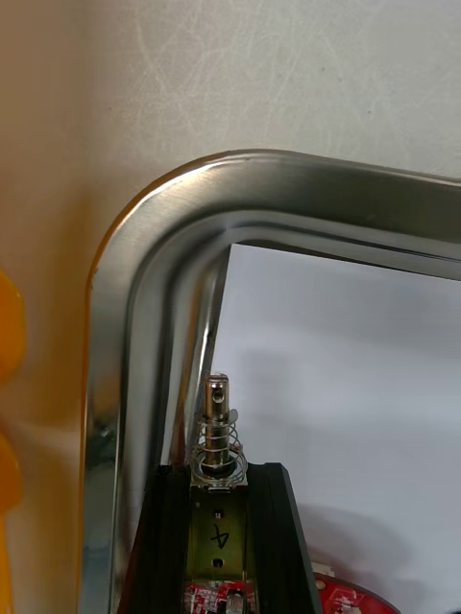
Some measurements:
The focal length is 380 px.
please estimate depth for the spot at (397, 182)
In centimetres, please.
7.1
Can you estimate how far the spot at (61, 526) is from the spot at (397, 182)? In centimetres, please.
17.0
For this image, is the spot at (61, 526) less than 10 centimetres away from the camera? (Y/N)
N
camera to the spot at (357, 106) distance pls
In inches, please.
3.8
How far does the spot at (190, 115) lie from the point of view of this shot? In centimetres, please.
10.0
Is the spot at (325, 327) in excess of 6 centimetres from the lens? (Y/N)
Y
